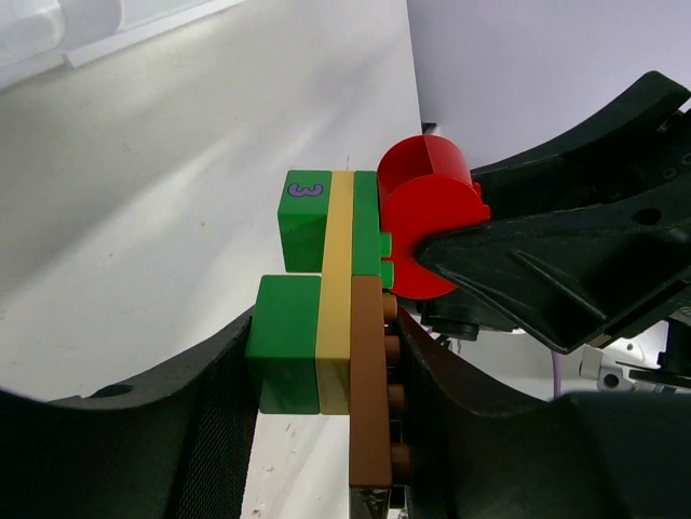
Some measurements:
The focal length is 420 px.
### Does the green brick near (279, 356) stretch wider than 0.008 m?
yes

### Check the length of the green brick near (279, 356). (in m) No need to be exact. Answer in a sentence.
Based on the photo, the length of the green brick near (279, 356) is estimated at 0.04 m.

